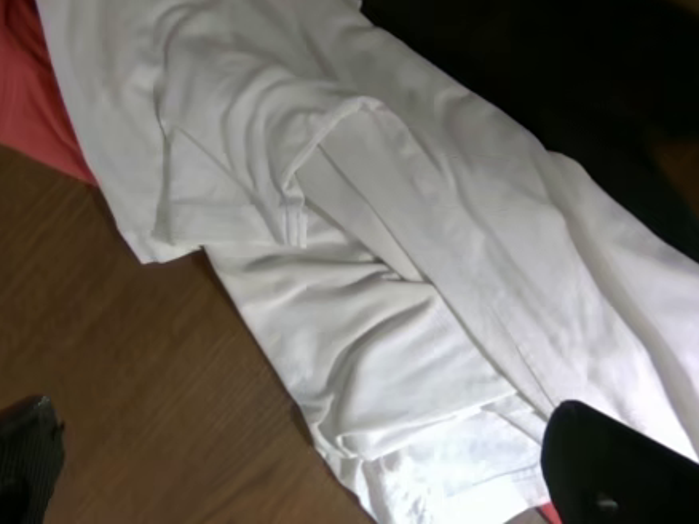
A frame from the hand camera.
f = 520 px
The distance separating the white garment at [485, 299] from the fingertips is 21.0 cm.
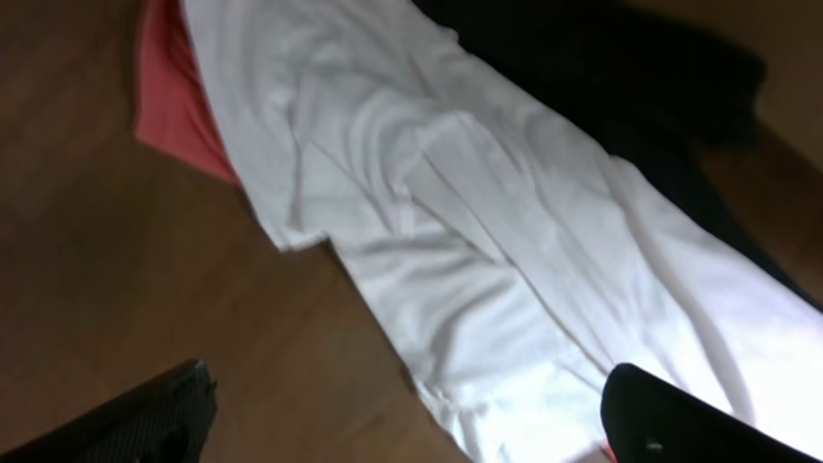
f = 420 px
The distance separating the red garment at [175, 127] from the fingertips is 26.8 cm.
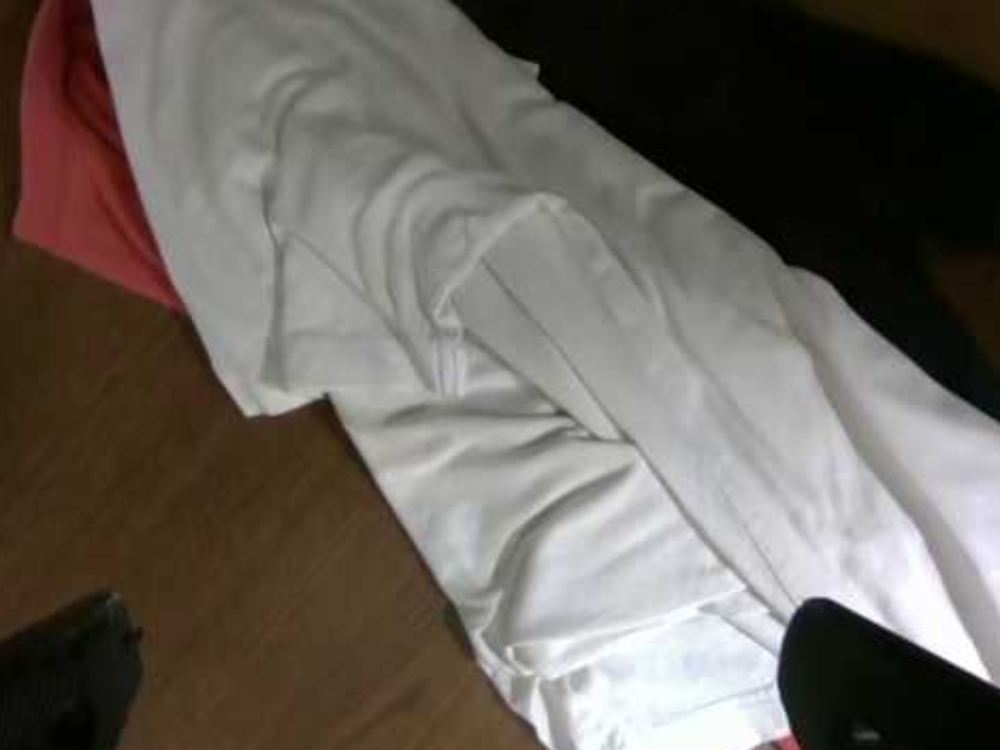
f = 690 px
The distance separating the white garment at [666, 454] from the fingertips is 20.2 cm.
